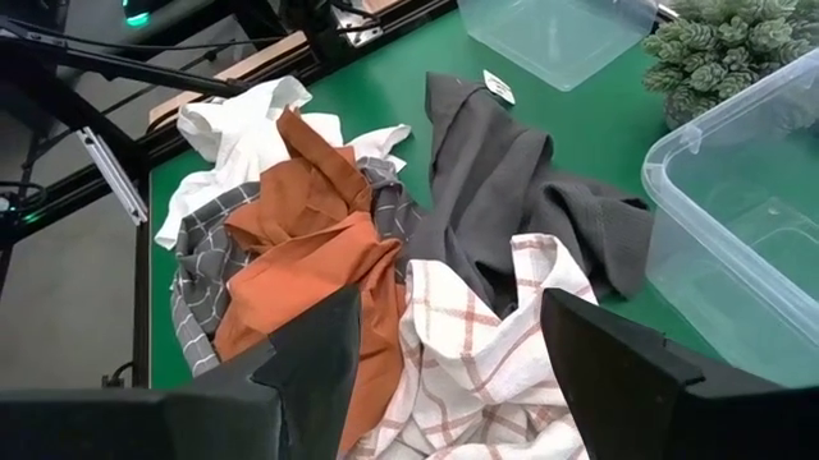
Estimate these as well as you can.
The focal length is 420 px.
Q: Which side of the small green plant at (x=732, y=38) do I nudge, left or right, so it ends up closer to the middle of the image? Format: JSON
A: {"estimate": "right"}
Q: If a left-to-right scan line sweeps across the photo, does it pass the gripper after or before the small green plant at (x=732, y=38)? Format: JSON
A: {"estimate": "before"}
